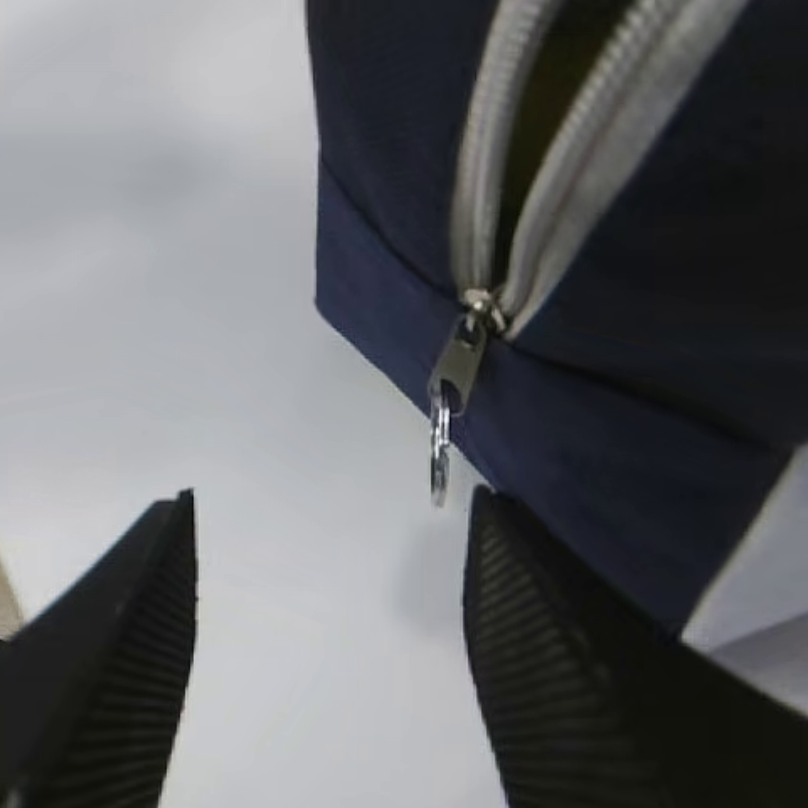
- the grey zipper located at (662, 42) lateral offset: Right by 3.3 centimetres.
